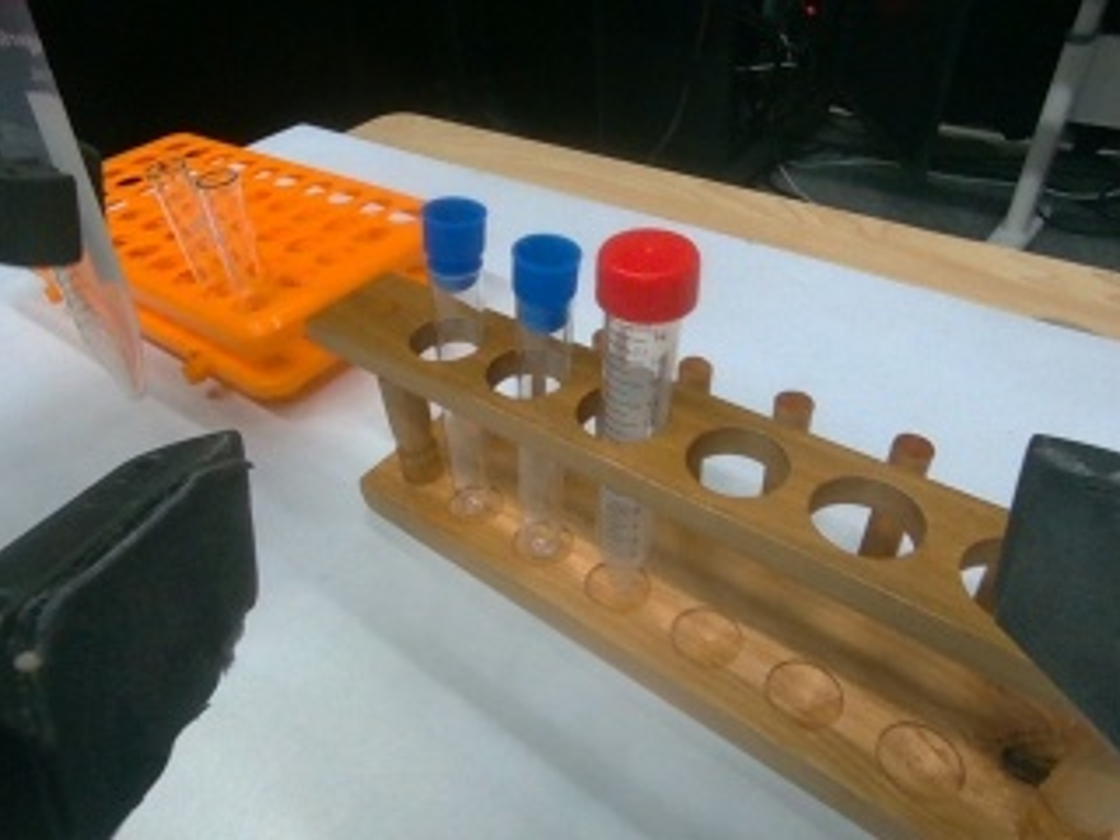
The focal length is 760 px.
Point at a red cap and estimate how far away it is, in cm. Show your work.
Location: (645, 257)
Edges: (600, 274), (698, 274)
Apparent size = 698 − 600 = 98 px
Real size ≈ 1.9 cm
Depth = focal length × real size / apparent size = 760 × 1.9 / 98 = 14.7 cm
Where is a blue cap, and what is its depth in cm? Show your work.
Location: (547, 253)
Edges: (546, 236), (546, 330)
Apparent size = 330 − 236 = 94 px
Real size ≈ 2.2 cm
Depth = focal length × real size / apparent size = 760 × 2.2 / 94 = 17.8 cm
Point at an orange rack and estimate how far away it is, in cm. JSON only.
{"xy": [337, 229], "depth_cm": 37.0}
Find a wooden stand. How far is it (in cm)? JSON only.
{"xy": [806, 631], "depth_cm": 21.4}
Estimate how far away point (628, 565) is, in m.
0.21
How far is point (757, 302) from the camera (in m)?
0.37
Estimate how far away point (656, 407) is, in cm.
17.1
